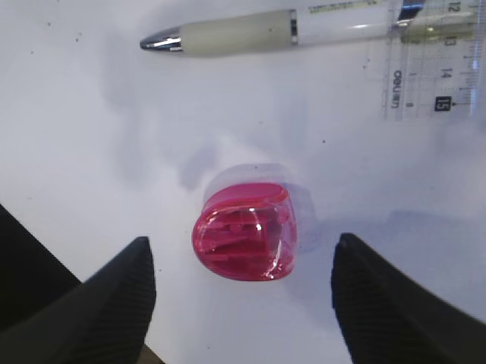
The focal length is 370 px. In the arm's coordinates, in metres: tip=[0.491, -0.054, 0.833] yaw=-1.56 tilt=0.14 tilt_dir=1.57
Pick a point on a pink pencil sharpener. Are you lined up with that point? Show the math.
Pink pencil sharpener: at (247, 230)
Where the gripper would land: (247, 212)
Gap right in the picture ≈ 0.000 m
Gap up in the picture ≈ -0.008 m
Picture right, in the arm's axes = (cos(yaw), sin(yaw)) = (cos(-1.56), sin(-1.56)) = (0.011, -1.000)
Picture up, in the arm's axes = (-sin(yaw), cos(yaw)) = (1.000, 0.011)
Move = gap right * picture right + gap up * picture up = 0.000 * (0.011, -1.000) + (-0.008) * (1.000, 0.011) = (-0.008, 0.000) m
Target = tip + move = (0.491, -0.054) + (-0.008, 0.000) = (0.483, -0.054) m
Length of the move = sqrt((-0.008)^2 + 0.000^2) = 0.008 m
Lined up (within 0.02 m)? 0.008 < 0.02, so yes
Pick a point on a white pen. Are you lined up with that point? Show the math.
White pen: at (266, 30)
Where the gripper would land: (247, 212)
Gap right in the picture ≈ 0.004 m
Gap up in the picture ≈ 0.063 m
Picture right, in the arm's axes = (cos(yaw), sin(yaw)) = (cos(-1.56), sin(-1.56)) = (0.011, -1.000)
Picture up, in the arm's axes = (-sin(yaw), cos(yaw)) = (1.000, 0.011)
Move = gap right * picture right + gap up * picture up = 0.004 * (0.011, -1.000) + 0.063 * (1.000, 0.011) = (0.063, -0.003) m
Target = tip + move = (0.491, -0.054) + (0.063, -0.003) = (0.554, -0.057) m
Length of the move = sqrt(0.063^2 + (-0.003)^2) = 0.063 m
Lined up (within 0.02 m)? 0.063 >= 0.02, so no
